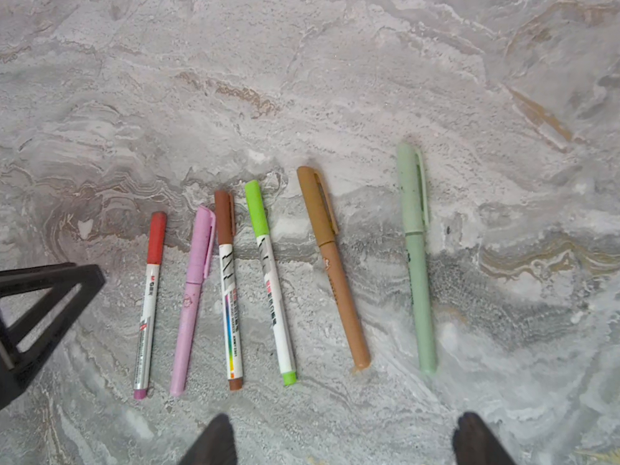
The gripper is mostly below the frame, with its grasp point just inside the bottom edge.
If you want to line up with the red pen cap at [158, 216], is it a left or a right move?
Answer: Left.
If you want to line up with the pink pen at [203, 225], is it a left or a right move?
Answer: Left.
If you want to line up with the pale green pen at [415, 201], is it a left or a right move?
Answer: Right.
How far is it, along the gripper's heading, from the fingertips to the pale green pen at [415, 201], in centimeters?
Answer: 18.1 cm.
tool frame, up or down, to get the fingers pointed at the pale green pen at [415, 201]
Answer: Down.
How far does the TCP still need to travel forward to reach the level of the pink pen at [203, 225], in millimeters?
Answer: 231 mm.
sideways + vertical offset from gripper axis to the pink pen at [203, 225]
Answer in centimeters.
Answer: 11.1 cm left / 7.9 cm down.
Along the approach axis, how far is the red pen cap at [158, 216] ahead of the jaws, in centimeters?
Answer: 25.5 cm.
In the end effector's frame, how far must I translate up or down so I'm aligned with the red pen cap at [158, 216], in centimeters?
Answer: 8.6 cm down.
